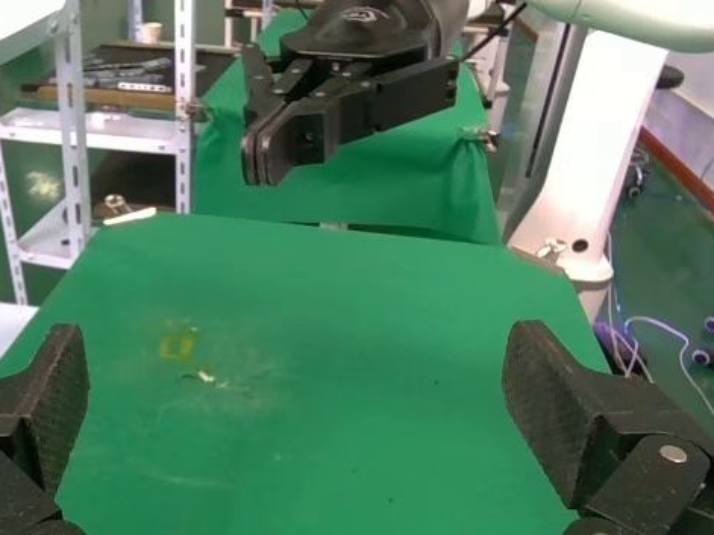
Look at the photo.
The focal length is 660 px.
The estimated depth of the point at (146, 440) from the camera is 0.524 metres.
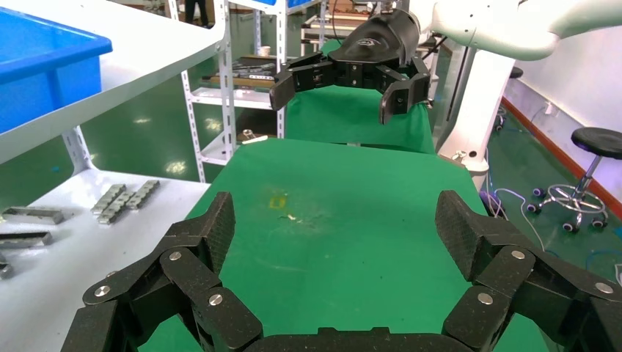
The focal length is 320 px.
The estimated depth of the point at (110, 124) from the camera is 2.781 metres.
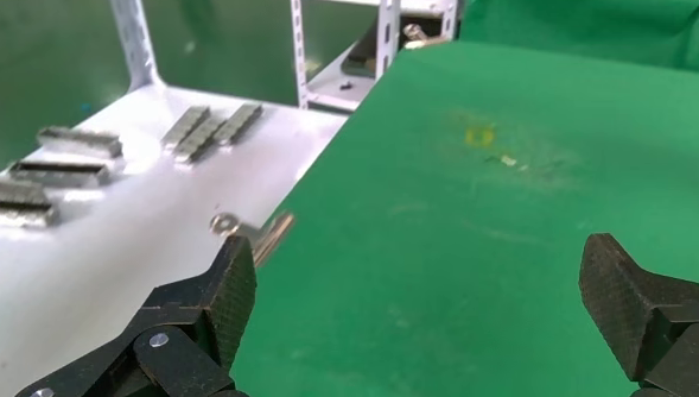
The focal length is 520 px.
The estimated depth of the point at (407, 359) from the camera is 0.364 metres.
